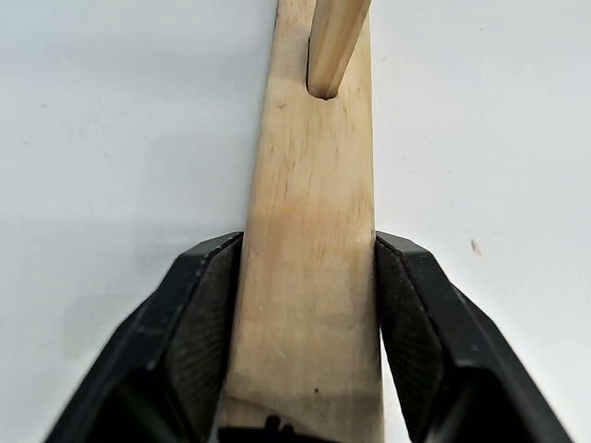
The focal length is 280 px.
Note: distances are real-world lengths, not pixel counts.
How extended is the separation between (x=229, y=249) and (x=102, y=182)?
0.06 m

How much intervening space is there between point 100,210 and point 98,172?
0.053ft

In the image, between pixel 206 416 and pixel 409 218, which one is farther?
pixel 409 218

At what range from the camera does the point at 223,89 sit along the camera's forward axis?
11.3 cm

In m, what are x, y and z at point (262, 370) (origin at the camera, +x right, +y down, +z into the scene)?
(-0.010, 0.036, 0.072)

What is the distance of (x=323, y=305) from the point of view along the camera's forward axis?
0.08 meters

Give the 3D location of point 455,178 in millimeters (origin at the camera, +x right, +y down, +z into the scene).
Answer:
(65, -22, 118)

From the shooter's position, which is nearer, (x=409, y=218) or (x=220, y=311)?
(x=220, y=311)

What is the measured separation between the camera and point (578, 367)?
99 mm

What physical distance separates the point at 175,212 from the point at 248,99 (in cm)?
5.5

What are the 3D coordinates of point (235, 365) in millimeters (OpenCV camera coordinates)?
(-17, 34, 72)

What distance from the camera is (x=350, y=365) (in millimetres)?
73

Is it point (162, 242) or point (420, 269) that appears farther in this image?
point (162, 242)

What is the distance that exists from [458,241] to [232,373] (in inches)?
3.66

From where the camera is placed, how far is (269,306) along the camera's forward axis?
0.08 metres

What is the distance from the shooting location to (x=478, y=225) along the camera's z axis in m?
0.11

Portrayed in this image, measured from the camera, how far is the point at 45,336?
0.275 ft

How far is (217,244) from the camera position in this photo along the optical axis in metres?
0.08

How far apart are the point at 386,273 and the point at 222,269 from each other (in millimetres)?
45

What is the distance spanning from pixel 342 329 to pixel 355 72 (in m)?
0.09

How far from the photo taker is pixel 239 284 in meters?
0.08
